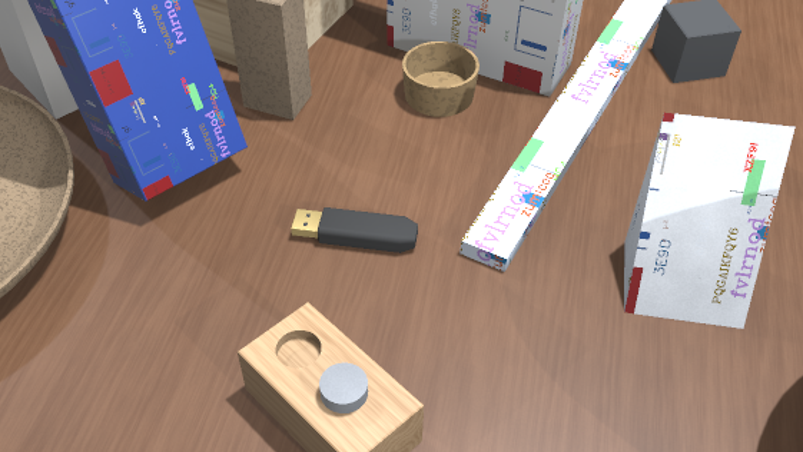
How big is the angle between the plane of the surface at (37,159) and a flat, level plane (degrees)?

24

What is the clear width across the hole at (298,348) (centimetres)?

1.7

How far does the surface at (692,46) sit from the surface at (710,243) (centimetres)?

14.1

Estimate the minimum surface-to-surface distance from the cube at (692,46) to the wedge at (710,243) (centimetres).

11.6

